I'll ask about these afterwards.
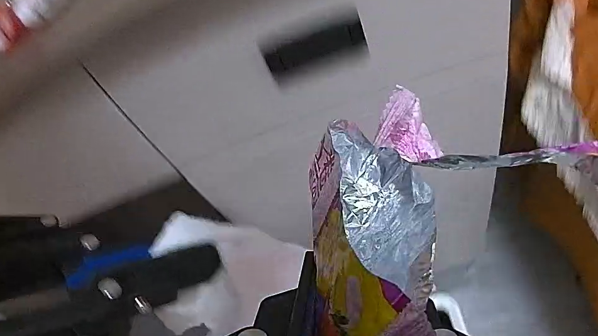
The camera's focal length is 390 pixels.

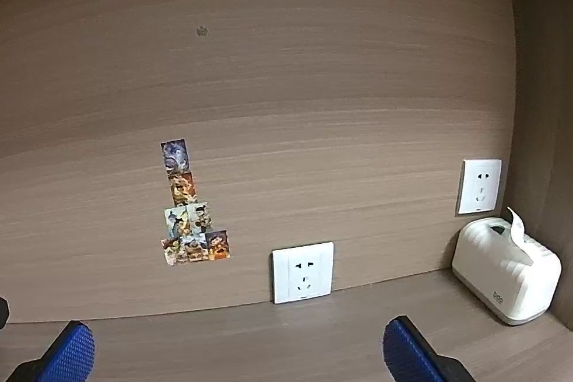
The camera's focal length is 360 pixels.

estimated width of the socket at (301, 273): 9 cm
